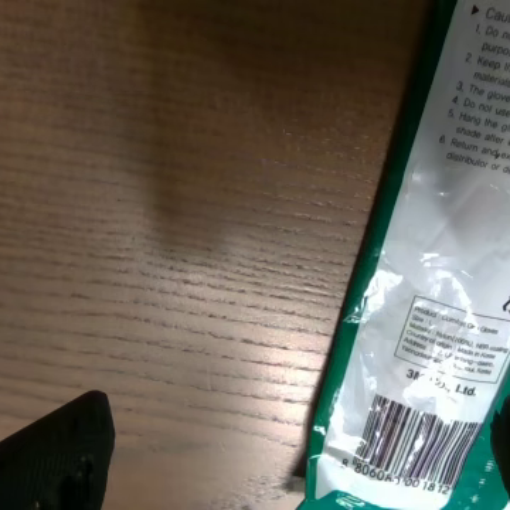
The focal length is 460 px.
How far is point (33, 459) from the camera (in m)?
0.071
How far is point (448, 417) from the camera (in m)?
0.147
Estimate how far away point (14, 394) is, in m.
0.156
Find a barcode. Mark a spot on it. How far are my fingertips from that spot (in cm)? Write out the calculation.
Where the fingertips would meet: at (295, 418), depth ~ 9.5 cm
Barcode: at (415, 446), depth ~ 15.2 cm
Ahead = object depth - fingertip depth = 15.2 - 9.5 = 5.7 cm
Right of the fingertips ~ 3.9 cm
Down from the fingertips ~ 2.9 cm
Total distance = sqrt(ahead**2 + right**2 + down**2) = sqrt(5.7**2 + 3.9**2 + 2.9**2) = 7.5 cm
